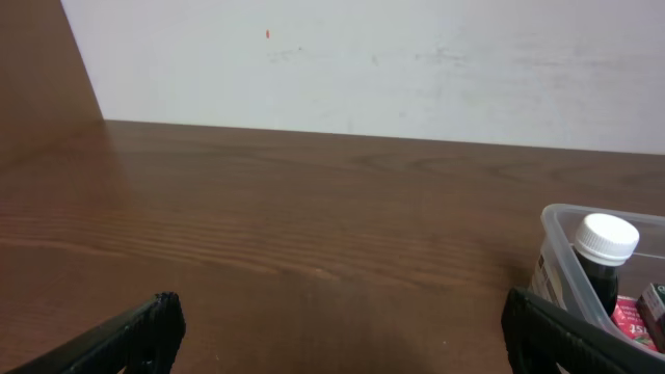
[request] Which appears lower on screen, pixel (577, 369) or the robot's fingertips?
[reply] Pixel (577, 369).
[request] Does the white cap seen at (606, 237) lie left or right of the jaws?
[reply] Right.
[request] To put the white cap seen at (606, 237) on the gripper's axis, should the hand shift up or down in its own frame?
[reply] Down.
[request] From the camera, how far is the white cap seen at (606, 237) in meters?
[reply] Roughly 0.215 metres.
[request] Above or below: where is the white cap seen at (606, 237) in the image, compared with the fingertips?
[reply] Above.
